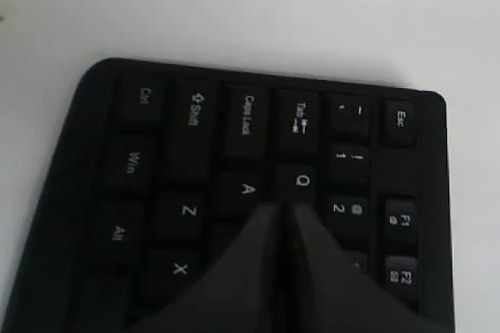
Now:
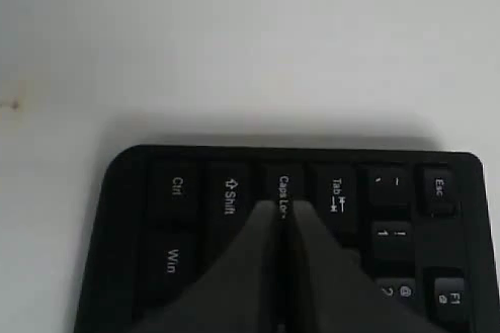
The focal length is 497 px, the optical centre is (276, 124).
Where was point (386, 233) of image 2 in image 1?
[343, 155]
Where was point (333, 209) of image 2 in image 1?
[295, 129]
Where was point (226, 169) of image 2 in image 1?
[193, 85]
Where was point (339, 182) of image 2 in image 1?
[303, 106]
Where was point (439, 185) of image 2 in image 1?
[401, 117]
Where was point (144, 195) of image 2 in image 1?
[112, 103]
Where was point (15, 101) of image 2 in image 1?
[1, 14]
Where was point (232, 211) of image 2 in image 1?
[195, 122]
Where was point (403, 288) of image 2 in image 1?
[354, 207]
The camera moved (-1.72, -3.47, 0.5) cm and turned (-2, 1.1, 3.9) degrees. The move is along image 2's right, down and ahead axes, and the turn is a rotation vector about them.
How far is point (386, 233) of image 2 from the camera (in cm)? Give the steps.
In image 1: (343, 155)
Lens distortion: small
With the camera's turn undone = (343, 155) rotated by (2, -1.1, -3.9) degrees = (335, 133)
Shift in y = 133 - 233 = -100 px
Pixels from centre = 133 - 124 = 9 px
Depth = (focal length * move down - pixels from centre * move ahead) / shift = (497 * (-3.47) - 9 * 0.5) / (-100) = (-1724.59 - 4.5) / (-100) = -1729.09 / (-100) = 17.3 cm
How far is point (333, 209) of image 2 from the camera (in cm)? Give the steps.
In image 1: (295, 129)
Lens distortion: small
With the camera's turn undone = (295, 129) rotated by (2, -1.1, -3.9) degrees = (285, 111)
Shift in y = 111 - 209 = -98 px
Pixels from centre = 111 - 124 = -13 px
Depth = (focal length * move down - pixels from centre * move ahead) / shift = (497 * (-3.47) - (-13) * 0.5) / (-98) = (-1724.59 - (-6.5)) / (-98) = -1718.09 / (-98) = 17.5 cm
